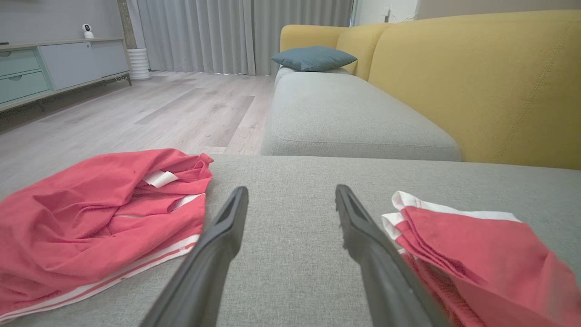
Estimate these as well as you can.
Let me know the depth of the spot at (x=426, y=309). (Unit: centimeters) A rough figure will do. Tell me briefly.
=> 5 centimeters from the camera.
Distance of the spot at (x=462, y=303) from the lens (centimeters)? A rough figure will do. Tell me briefly.
=> Looks like 13 centimeters.
Less than 90 centimeters between the lens and the blue pillow @ (x=313, y=57)?
=> No.
Between the spot at (x=295, y=104) and the spot at (x=66, y=67), how much farther out is the latter (centimeters)? A rough figure will do. Tell me briefly.
=> Around 94 centimeters, I think.
I want the one farther from the camera, the spot at (x=353, y=19) or the spot at (x=354, y=49). Tell me briefly.
=> The spot at (x=353, y=19) is the more distant one.
Depth of the spot at (x=427, y=214) from the viewer (centimeters)? A rough figure will do. Tell me briefly.
=> Roughly 18 centimeters.
